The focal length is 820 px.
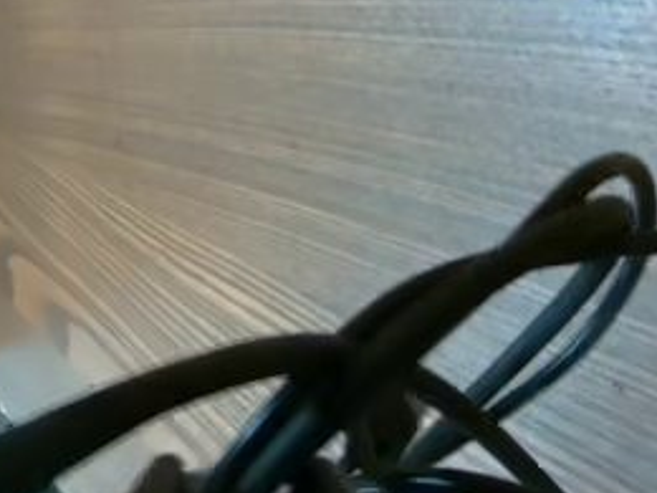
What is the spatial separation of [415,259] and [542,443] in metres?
0.066

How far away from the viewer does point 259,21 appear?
0.310 meters

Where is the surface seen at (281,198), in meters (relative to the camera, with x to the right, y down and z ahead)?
(-0.019, -0.019, 0.323)

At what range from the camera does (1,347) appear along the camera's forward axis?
0.732 m

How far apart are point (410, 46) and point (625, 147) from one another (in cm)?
7.6

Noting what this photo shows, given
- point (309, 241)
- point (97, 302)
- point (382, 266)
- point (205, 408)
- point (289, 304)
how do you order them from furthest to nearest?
point (97, 302) → point (205, 408) → point (289, 304) → point (309, 241) → point (382, 266)

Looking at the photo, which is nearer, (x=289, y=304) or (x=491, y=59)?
(x=491, y=59)

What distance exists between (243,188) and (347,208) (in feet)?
0.225

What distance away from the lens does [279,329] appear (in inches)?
13.59

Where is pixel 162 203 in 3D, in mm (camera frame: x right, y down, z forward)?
(-84, -22, 406)

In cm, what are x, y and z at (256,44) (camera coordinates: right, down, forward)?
(-2.8, -7.9, 31.3)

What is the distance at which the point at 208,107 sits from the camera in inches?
13.91

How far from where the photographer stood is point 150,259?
1.415 ft

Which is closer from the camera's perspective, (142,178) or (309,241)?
(309,241)

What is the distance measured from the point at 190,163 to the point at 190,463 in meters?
0.170

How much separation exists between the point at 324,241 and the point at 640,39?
5.59 inches

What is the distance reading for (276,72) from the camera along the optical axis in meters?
0.308

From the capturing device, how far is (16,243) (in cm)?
62.9

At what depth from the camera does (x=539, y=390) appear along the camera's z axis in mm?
238

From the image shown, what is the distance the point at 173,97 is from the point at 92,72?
94 mm

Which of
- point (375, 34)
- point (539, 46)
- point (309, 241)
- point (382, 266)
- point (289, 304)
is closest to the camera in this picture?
point (539, 46)

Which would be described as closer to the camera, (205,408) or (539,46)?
(539,46)

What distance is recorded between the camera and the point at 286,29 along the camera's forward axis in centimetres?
29.7
